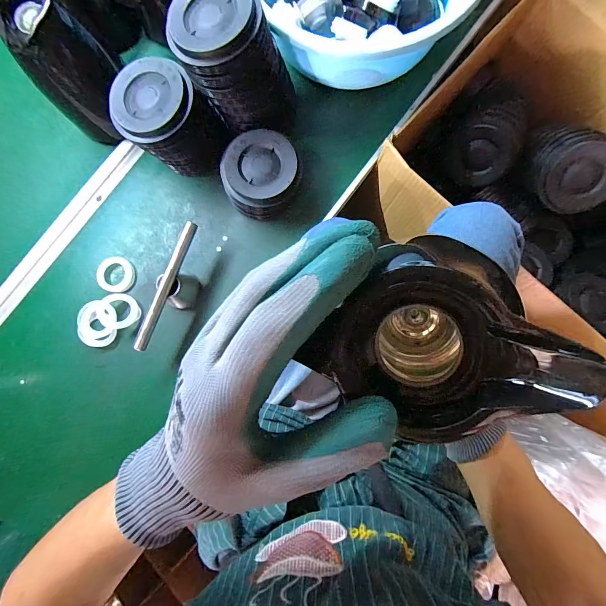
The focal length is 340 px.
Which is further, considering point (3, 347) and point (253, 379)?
point (3, 347)

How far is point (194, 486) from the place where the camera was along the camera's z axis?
153 mm

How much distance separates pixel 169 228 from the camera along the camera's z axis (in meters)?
0.571

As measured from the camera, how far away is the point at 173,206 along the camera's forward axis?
1.902 feet

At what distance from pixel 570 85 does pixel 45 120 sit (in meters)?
1.231

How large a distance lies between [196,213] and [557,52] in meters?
0.747

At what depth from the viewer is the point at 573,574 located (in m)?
0.279

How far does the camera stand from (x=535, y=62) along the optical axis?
68.2cm

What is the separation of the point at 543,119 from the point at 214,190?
0.736 metres

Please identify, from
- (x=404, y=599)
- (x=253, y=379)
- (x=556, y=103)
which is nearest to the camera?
(x=253, y=379)

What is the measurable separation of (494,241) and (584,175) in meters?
0.325

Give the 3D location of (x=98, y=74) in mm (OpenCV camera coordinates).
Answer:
(-304, -340, 502)

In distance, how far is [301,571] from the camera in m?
0.259

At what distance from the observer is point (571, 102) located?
68.8 centimetres

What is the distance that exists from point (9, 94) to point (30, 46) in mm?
540

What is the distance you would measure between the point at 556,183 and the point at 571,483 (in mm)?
472

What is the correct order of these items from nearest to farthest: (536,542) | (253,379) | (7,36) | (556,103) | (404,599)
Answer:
(253,379) < (404,599) < (536,542) < (7,36) < (556,103)

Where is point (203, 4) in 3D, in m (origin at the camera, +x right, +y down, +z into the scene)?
(-0.124, -0.372, 0.421)

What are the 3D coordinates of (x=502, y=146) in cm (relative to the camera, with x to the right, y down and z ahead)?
(36.6, -28.8, 62.0)

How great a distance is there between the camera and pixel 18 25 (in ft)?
1.405

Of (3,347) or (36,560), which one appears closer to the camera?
(36,560)

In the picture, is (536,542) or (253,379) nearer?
(253,379)

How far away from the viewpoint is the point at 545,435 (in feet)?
1.649
